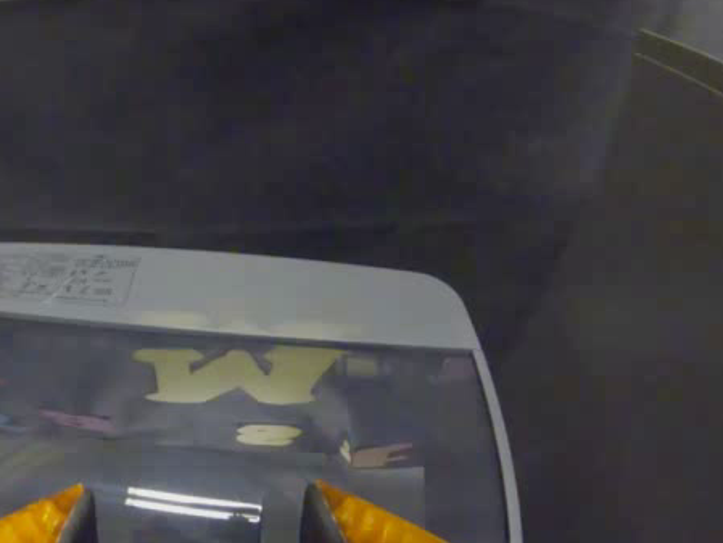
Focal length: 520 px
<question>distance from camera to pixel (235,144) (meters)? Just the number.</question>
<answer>0.469</answer>
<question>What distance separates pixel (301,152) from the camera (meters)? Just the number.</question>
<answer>0.488</answer>
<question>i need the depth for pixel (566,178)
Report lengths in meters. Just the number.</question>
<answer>0.565</answer>
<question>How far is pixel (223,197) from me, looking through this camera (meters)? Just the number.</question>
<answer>0.505</answer>
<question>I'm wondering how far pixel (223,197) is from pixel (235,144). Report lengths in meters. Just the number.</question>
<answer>0.068</answer>
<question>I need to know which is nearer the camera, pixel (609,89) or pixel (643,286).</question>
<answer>pixel (609,89)</answer>
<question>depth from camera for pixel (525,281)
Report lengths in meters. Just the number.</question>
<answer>0.663</answer>
